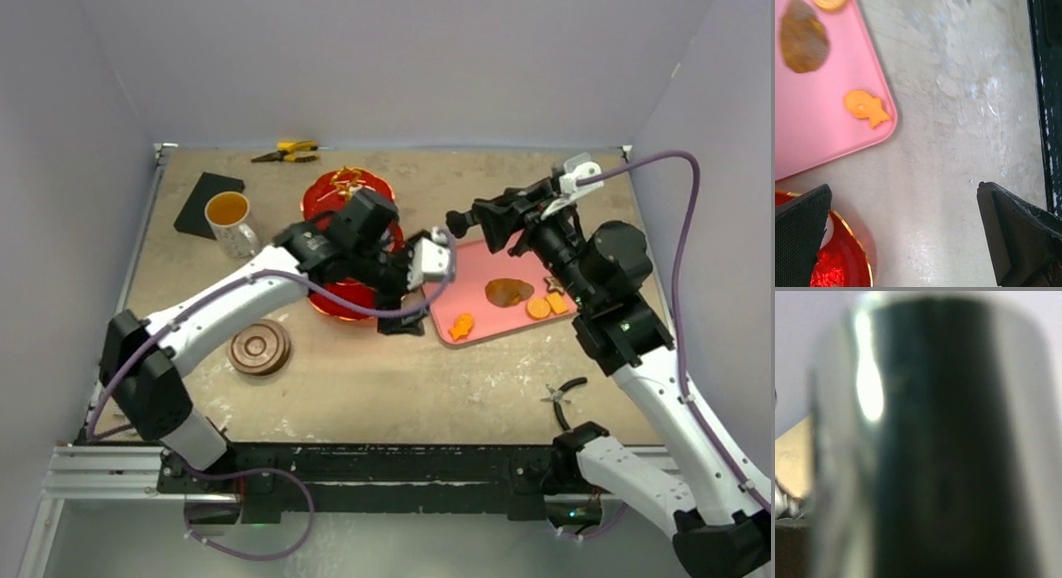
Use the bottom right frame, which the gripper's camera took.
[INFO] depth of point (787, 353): 78.5 cm.
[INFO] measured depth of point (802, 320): 78.5 cm.
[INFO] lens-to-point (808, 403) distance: 88.3 cm.
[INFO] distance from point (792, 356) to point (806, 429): 21.0 cm.
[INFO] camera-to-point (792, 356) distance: 79.7 cm.
